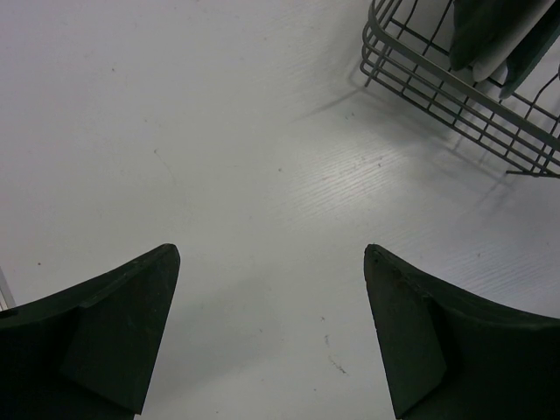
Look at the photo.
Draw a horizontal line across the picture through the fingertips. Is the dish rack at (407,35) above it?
Yes.

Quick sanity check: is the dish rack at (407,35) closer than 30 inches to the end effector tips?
Yes.

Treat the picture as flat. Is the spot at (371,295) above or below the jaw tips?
Below.

